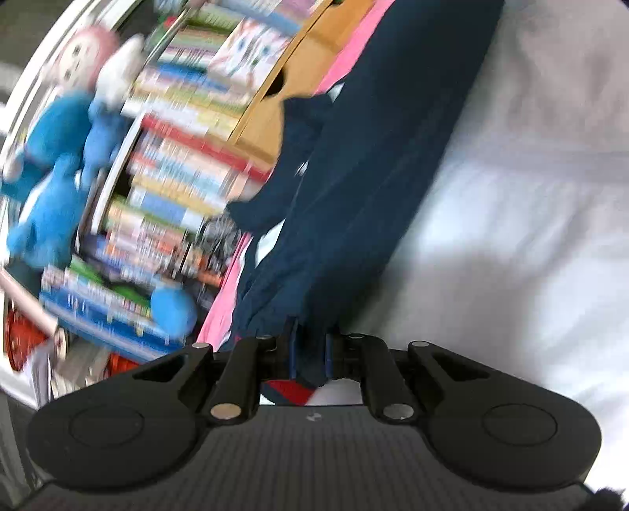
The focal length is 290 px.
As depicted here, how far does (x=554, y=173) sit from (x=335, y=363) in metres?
0.10

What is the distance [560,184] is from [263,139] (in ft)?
1.32

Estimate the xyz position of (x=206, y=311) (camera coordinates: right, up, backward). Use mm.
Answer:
(-162, -87, -420)

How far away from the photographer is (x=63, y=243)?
33.6 cm

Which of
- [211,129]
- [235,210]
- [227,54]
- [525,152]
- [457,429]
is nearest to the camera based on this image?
[457,429]

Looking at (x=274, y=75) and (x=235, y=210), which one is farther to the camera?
(x=274, y=75)

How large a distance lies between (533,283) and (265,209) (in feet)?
0.82

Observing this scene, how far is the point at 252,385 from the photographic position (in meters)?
0.07

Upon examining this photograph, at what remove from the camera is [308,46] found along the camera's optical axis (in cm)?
39.7

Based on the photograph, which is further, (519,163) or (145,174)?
(145,174)

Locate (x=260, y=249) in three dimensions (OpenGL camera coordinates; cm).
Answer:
(-5.0, 0.5, -27.2)

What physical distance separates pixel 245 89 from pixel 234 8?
0.614 ft

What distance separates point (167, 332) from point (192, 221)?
17.5cm

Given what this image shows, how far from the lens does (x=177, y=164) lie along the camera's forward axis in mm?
405

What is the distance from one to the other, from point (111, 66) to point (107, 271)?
0.37 meters

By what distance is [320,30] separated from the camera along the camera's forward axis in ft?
1.30

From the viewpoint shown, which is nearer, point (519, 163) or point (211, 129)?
point (519, 163)

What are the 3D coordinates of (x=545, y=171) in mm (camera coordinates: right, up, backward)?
(78, 28, -74)

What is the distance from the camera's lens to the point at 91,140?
1.125 ft

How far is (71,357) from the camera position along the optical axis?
32.4 cm

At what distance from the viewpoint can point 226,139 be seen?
40.0 cm

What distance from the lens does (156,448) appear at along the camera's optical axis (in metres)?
0.04

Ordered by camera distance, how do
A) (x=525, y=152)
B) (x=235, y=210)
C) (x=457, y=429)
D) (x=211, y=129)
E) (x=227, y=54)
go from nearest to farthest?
(x=457, y=429)
(x=525, y=152)
(x=235, y=210)
(x=227, y=54)
(x=211, y=129)
